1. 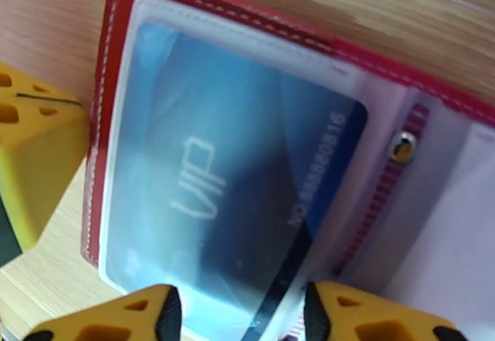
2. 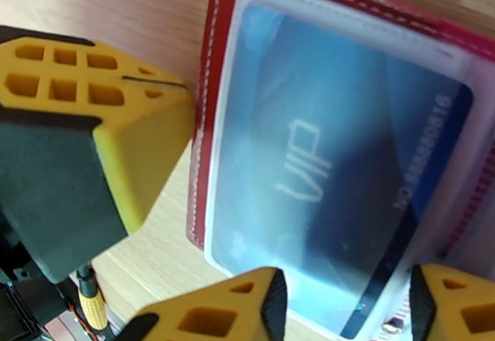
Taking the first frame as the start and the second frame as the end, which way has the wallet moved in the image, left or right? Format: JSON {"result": "right"}
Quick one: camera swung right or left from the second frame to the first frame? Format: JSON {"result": "right"}
